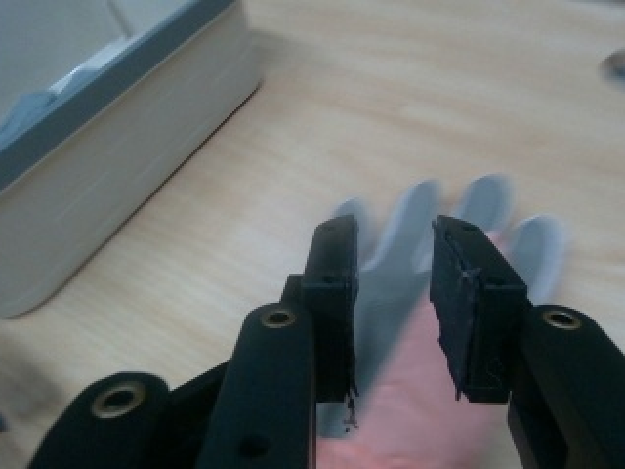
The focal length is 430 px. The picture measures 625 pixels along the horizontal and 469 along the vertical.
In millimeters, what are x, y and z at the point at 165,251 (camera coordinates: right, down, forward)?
(-88, 10, 267)

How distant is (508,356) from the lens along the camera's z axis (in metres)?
0.075

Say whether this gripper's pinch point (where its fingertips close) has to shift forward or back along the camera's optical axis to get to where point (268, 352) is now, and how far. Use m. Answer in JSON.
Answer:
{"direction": "back", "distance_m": 0.045}

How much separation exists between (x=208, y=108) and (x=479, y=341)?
0.269 meters

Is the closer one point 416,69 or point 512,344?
point 512,344

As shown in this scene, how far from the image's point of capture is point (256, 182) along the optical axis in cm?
28.5

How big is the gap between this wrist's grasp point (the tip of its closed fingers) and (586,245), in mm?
168

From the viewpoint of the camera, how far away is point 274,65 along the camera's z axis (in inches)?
14.04

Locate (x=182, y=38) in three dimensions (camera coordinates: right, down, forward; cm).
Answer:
(-7.5, -11.4, 25.3)

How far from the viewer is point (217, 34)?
0.278 m

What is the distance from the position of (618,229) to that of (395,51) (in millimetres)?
216

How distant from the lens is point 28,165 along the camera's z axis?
0.700 ft

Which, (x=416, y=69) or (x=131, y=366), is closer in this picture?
(x=131, y=366)

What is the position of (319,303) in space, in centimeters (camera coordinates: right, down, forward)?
(0.1, 1.3, 7.7)

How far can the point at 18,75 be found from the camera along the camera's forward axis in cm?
36.2

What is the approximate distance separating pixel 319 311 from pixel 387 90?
0.274 m

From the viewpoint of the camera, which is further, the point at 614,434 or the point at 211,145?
the point at 211,145

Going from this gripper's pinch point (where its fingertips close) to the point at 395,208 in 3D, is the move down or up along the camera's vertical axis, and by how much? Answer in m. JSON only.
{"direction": "up", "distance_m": 0.022}

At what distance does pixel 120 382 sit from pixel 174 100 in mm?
239

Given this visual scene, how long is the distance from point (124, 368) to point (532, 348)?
0.216 meters

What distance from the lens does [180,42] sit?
254 mm

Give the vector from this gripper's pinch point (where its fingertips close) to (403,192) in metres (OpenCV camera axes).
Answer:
(0.037, -0.032, 0.148)

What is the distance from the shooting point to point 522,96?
28.9 cm

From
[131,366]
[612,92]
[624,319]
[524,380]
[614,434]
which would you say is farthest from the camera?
[612,92]

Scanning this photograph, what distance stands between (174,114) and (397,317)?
0.191 metres

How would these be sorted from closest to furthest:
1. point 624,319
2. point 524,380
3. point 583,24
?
point 524,380 < point 624,319 < point 583,24

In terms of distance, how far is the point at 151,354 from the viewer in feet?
0.754
